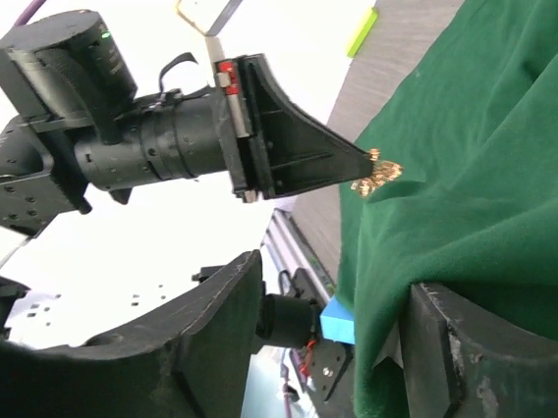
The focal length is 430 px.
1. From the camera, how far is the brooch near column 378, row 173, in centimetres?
32.6 centimetres from the camera.
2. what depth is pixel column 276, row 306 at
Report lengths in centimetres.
The depth is 50.2 centimetres.
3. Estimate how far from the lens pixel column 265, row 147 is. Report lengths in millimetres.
Pixel column 265, row 147 sits about 305 millimetres away.
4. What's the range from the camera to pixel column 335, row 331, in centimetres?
It's 45.0 centimetres away.
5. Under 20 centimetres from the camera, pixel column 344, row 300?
no
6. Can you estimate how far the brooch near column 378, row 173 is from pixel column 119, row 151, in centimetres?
That's roughly 18.8 centimetres.
